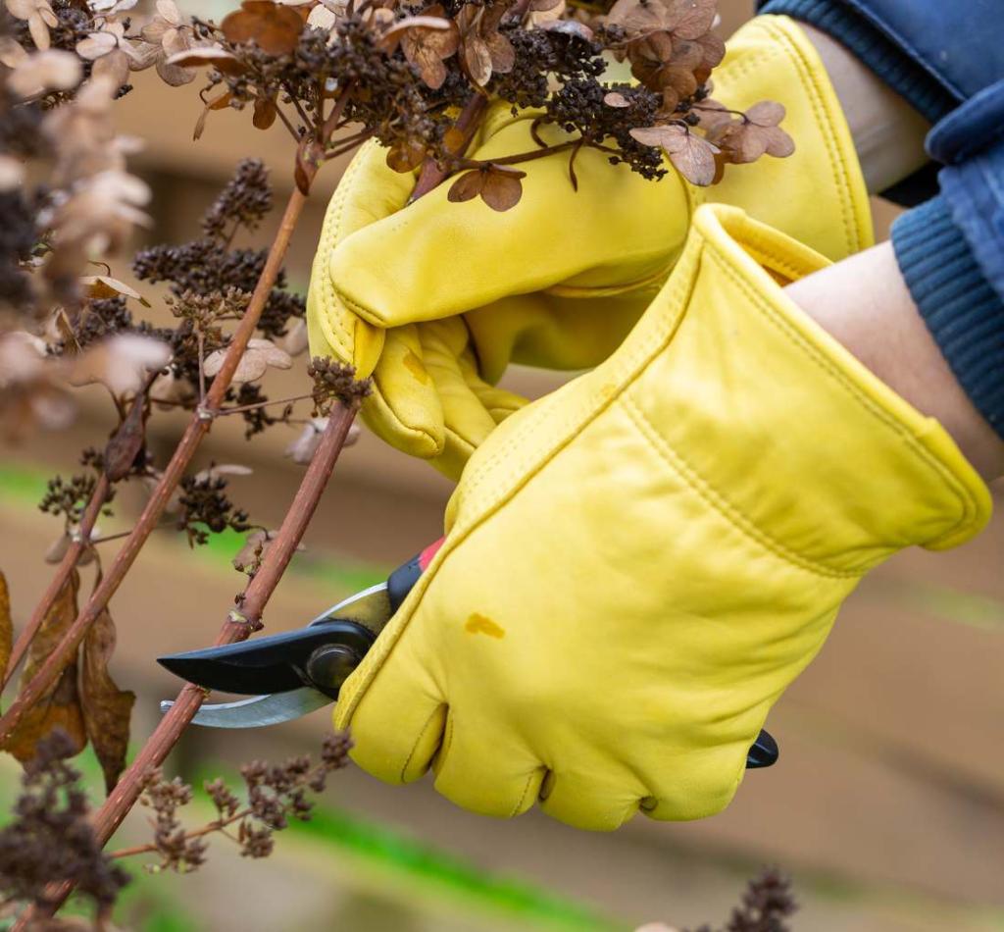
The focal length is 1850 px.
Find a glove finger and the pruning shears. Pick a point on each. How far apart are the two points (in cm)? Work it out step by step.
Glove finger: pixel (511, 240), depth ≈ 59.9 cm
Pruning shears: pixel (319, 659), depth ≈ 58.2 cm
Gap in the image plane ≈ 14.7 cm
Depth gap = 59.9 - 58.2 = 1.7 cm
Straight-line distance = √(gap in the image plane² + depth gap²) = √(14.7² + 1.7²) = 14.8 cm
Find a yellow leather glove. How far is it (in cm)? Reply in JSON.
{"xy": [657, 552], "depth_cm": 53.9}
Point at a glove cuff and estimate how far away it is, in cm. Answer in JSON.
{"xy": [817, 132], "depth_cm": 62.7}
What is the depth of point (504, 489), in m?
0.57
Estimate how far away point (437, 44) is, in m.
0.53
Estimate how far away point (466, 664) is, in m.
0.56
